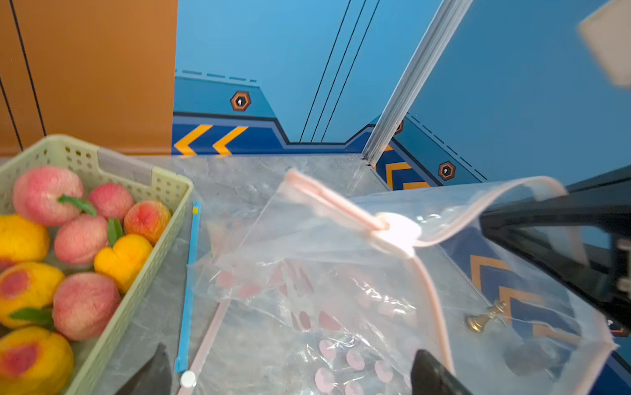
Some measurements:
The surface at (329, 24) and the surface at (509, 246) differ in depth, and the closer of them is the surface at (509, 246).
The surface at (486, 12) appears at a camera distance of 662 millimetres.
The z-distance from the camera to the surface at (186, 328) is 350 millimetres.
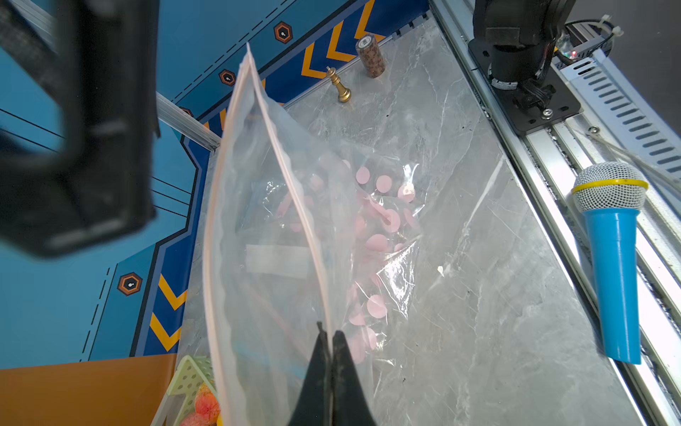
The brown cylinder at (370, 55) and the surface at (338, 349) differ in depth, and the closer of them is the surface at (338, 349).
The surface at (512, 116) appears at a camera distance of 338 millimetres.
The z-distance from the camera to the surface at (378, 305) is 349 millimetres.
